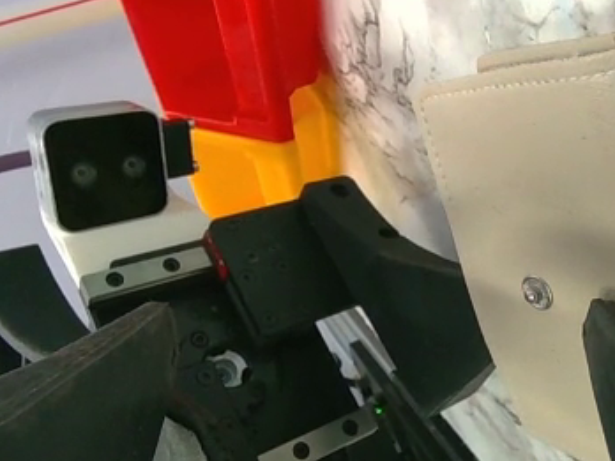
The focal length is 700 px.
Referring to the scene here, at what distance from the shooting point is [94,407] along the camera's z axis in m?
0.112

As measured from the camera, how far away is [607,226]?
12.2 centimetres

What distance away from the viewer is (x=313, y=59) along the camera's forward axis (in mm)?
344

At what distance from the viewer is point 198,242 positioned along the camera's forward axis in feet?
0.889

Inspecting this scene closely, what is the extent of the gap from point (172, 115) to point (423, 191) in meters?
0.150

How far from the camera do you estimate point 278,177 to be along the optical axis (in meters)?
0.384

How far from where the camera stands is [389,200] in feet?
1.066

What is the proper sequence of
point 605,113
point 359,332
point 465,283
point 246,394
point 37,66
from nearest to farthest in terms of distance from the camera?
point 605,113
point 465,283
point 246,394
point 359,332
point 37,66

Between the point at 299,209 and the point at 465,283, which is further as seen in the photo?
the point at 299,209

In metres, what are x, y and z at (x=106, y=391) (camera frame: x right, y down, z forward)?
(-0.031, 0.026, 0.116)

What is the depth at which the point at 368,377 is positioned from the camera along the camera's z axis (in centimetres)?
53.7

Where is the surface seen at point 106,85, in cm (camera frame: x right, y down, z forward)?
(-18.0, -13.2, 66.2)

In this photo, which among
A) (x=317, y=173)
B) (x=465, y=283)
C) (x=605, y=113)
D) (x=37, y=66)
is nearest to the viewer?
(x=605, y=113)

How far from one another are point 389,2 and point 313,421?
14.7cm

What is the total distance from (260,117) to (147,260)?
0.111 metres

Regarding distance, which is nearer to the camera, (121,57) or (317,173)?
(317,173)

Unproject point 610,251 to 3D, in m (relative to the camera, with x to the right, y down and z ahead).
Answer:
(0.057, 0.004, 0.125)

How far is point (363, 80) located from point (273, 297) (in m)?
0.103

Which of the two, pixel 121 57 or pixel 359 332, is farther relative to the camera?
pixel 121 57

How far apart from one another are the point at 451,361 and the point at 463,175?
79mm

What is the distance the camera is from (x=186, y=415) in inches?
5.70

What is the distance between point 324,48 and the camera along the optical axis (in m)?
0.337

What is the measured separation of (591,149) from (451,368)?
116 mm
